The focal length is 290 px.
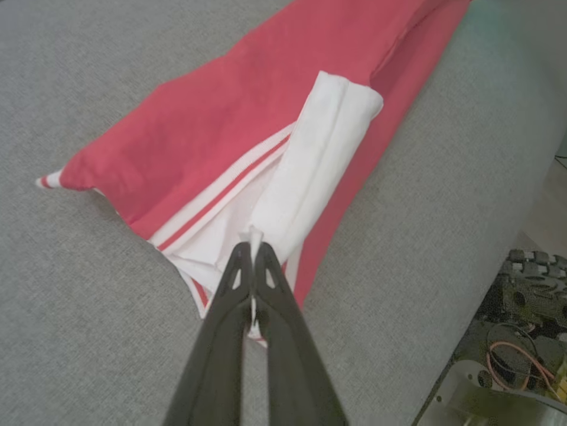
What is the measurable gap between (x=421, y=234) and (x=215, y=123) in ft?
0.577

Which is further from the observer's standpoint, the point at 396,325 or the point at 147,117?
the point at 396,325

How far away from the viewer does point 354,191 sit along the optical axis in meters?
0.219

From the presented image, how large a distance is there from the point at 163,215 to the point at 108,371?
93 millimetres

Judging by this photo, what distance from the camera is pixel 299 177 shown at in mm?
131

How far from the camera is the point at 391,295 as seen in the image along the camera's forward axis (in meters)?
0.213

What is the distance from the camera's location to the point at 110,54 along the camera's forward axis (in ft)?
0.694

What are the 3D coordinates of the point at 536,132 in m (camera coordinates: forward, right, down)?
(0.326, 0.267, -0.085)

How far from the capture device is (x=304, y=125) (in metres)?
0.145

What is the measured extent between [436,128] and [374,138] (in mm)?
74

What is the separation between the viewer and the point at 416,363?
210mm

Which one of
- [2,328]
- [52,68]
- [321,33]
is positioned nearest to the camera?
[2,328]

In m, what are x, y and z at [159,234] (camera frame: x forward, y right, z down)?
(0.165, -0.073, 0.013)

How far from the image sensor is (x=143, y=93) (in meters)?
0.204

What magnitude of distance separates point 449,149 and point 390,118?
6.6 centimetres

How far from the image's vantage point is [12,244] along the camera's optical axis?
152 mm

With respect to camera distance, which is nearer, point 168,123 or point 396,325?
point 168,123

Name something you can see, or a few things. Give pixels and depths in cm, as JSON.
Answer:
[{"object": "garment", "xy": [240, 131], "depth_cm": 19.8}]
